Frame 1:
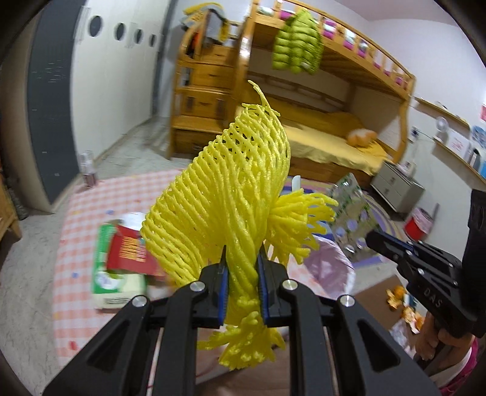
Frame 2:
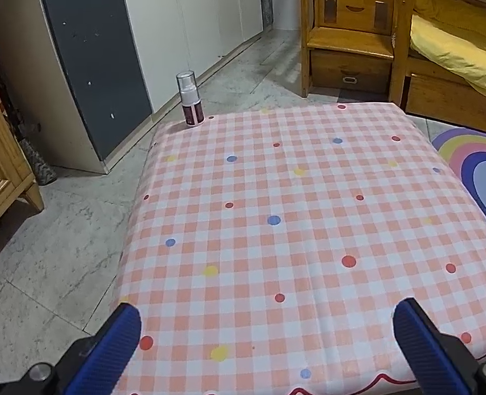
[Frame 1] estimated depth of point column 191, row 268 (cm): 12
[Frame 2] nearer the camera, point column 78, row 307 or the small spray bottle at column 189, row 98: small spray bottle at column 189, row 98
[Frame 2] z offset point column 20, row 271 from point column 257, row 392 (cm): 68
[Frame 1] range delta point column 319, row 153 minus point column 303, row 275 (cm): 111
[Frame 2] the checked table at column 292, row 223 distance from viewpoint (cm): 35
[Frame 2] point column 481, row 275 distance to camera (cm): 26
